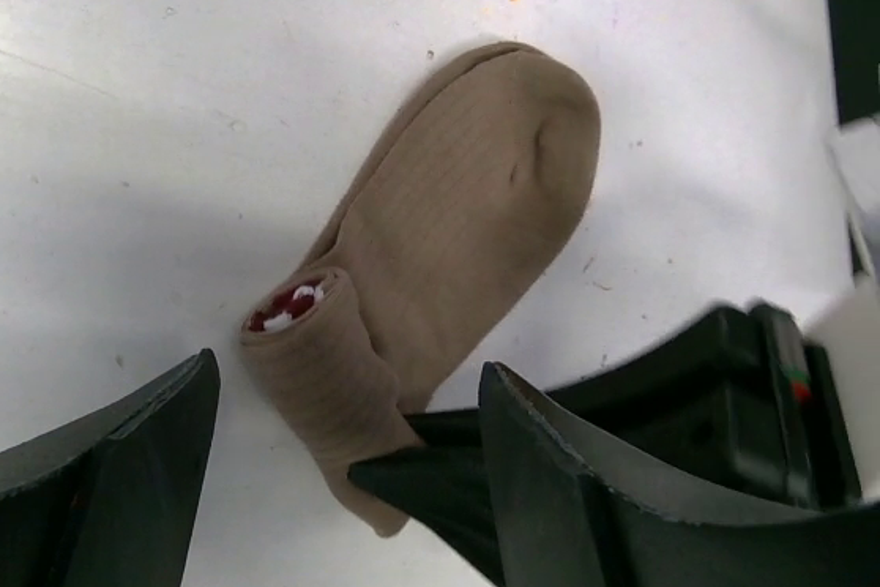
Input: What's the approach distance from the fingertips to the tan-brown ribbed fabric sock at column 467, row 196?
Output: ~7.0 centimetres
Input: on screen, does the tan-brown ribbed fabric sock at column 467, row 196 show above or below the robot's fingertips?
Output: above
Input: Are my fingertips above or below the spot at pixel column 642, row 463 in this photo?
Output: above
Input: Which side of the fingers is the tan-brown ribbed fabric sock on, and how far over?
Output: 3.5 centimetres right
